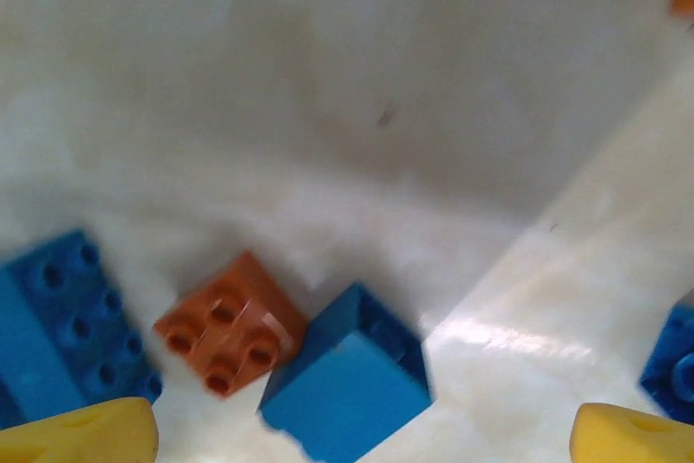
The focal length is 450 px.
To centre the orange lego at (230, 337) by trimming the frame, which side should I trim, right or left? Right
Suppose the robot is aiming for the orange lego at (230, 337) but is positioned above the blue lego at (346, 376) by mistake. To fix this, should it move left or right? Left
